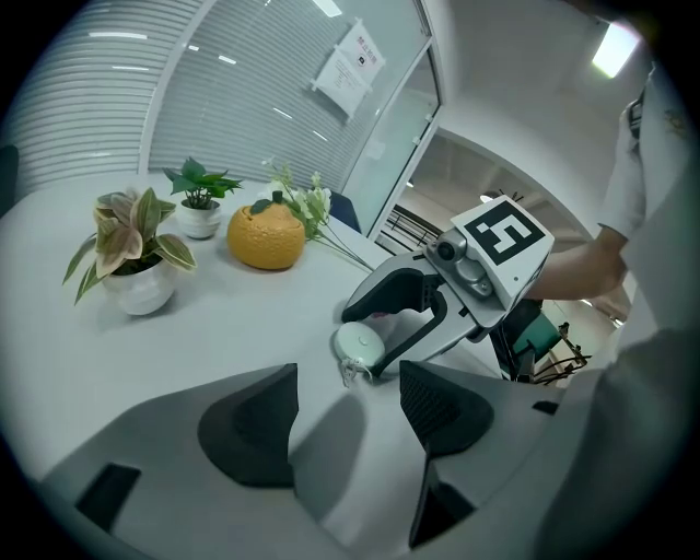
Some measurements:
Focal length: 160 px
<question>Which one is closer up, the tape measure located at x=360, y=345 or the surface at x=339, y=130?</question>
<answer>tape measure located at x=360, y=345</answer>
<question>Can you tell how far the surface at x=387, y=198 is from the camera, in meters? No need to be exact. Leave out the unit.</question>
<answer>1.85</answer>
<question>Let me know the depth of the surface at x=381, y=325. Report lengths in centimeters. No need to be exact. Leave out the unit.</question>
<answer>21</answer>
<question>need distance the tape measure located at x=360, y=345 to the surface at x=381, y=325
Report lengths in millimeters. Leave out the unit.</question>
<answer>70</answer>
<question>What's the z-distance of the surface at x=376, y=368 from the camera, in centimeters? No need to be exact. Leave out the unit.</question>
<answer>13</answer>
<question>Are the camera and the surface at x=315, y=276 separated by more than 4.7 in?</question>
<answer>yes</answer>
